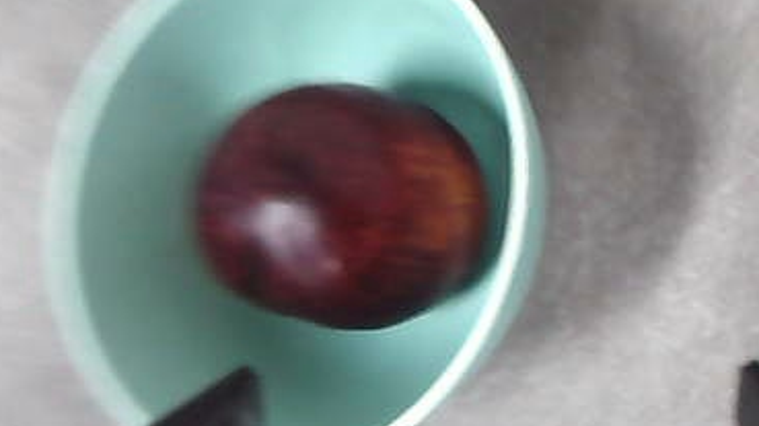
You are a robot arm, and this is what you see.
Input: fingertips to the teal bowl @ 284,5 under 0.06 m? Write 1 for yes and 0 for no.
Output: 0
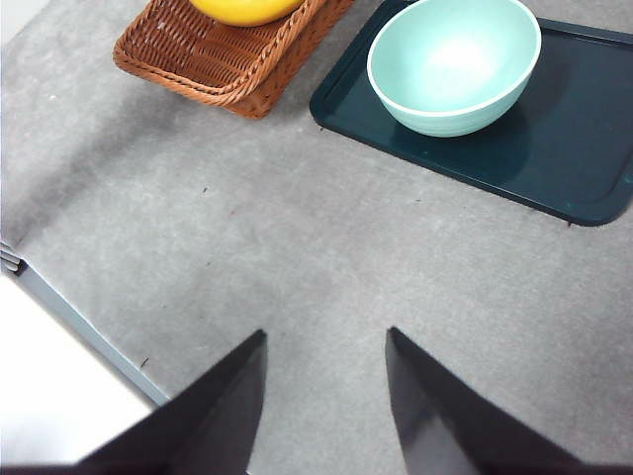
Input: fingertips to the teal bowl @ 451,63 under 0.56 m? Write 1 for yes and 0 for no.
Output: 1
